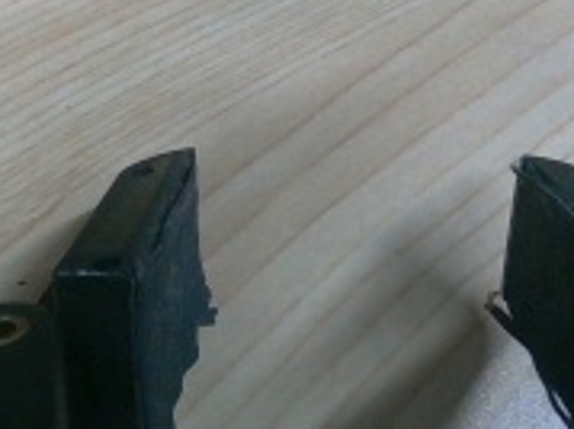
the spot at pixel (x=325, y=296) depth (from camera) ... 11 centimeters.
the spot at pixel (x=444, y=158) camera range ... 13 centimeters.
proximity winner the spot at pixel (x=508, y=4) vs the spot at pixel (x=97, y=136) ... The spot at pixel (x=97, y=136).
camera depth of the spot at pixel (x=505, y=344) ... 11 centimeters.
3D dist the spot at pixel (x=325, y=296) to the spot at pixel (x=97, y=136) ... 5 centimeters.
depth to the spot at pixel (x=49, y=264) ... 11 centimeters.
